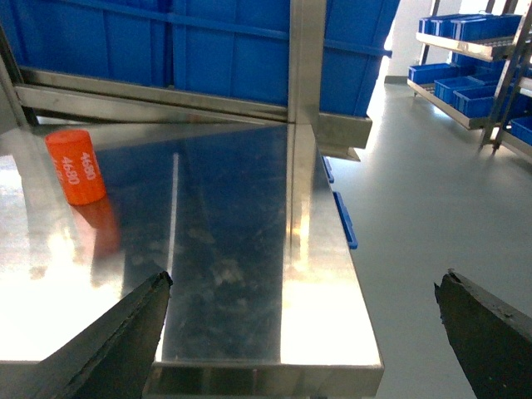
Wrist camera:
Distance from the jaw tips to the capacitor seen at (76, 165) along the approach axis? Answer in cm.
The capacitor seen at (76, 165) is 28.5cm ahead.
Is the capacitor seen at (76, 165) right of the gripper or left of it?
Hmm, left.
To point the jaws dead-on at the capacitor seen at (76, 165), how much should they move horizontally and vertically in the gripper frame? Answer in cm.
Move the gripper 24.4cm to the left and 8.5cm down.
